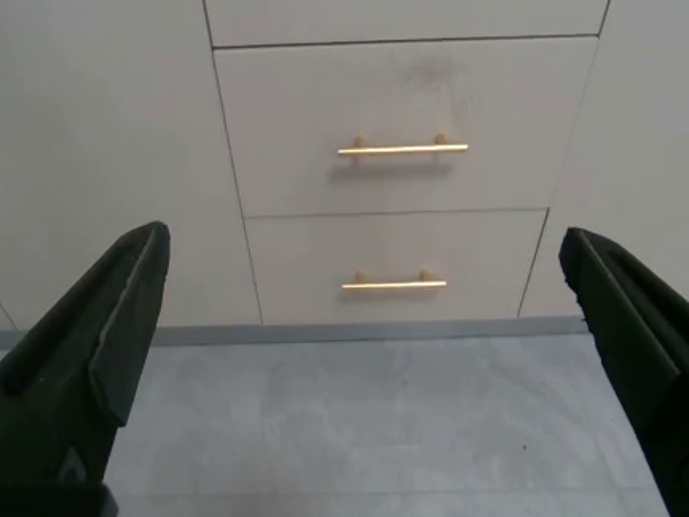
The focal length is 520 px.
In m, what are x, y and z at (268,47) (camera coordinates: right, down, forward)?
(-0.077, -0.215, 0.524)

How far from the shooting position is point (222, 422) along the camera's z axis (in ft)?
2.526

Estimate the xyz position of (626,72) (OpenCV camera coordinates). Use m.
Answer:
(0.302, -0.200, 0.561)

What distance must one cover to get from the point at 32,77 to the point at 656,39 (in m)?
0.646

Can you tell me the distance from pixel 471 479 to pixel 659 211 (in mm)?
445

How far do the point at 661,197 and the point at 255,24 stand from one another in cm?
55.1

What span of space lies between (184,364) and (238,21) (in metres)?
0.550

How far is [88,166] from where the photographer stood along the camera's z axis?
609mm

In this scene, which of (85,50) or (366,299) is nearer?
(85,50)

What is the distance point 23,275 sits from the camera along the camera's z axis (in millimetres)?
742

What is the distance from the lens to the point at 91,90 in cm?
54.0

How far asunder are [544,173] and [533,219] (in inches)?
2.96

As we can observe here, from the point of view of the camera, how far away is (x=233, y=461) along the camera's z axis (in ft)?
2.388

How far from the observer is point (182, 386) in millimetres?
812

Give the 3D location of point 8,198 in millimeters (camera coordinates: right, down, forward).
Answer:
(-425, -76, 643)

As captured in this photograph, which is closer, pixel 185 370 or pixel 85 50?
pixel 85 50

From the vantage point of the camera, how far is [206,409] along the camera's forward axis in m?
0.785

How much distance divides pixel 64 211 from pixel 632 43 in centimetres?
68.7

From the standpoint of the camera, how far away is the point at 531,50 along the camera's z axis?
53.9 cm

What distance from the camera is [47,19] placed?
1.602 ft
